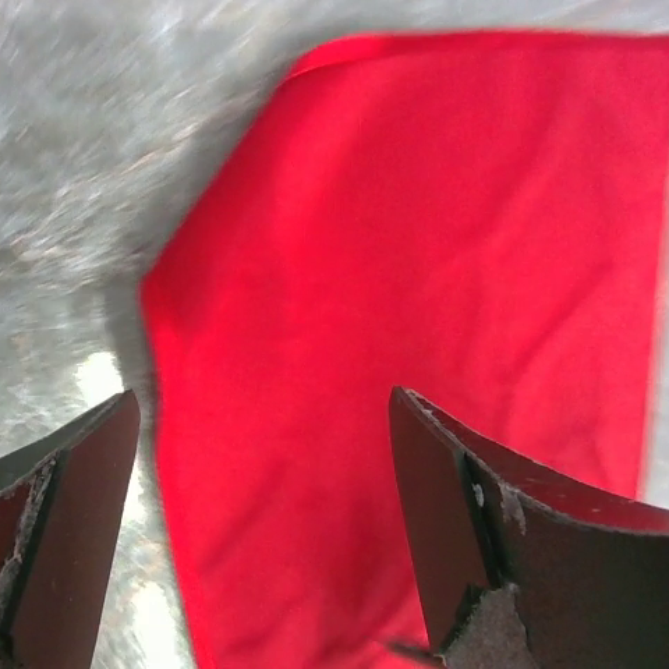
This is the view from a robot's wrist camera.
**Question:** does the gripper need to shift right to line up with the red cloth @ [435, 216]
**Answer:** yes

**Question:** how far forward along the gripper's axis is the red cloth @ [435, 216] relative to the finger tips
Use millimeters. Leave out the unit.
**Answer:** 137

